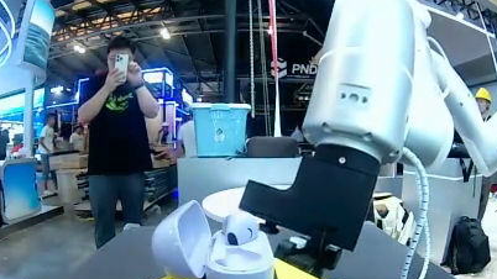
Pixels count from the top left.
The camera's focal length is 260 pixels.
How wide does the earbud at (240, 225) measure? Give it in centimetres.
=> 1.4
